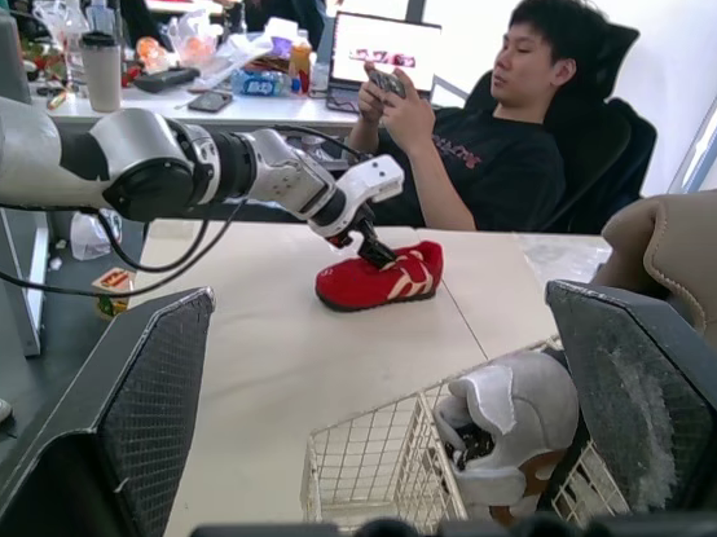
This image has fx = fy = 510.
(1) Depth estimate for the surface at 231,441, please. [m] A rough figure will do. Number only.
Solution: 0.42
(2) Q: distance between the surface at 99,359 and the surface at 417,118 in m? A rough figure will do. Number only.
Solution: 0.91
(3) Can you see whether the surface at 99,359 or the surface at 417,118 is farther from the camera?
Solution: surface at 417,118
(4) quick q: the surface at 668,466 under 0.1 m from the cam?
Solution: yes
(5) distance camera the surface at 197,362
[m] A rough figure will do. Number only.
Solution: 0.09
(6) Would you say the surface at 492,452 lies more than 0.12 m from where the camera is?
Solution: yes
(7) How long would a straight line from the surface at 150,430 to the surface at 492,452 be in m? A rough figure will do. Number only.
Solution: 0.22
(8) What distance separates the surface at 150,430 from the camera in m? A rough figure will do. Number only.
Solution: 0.07
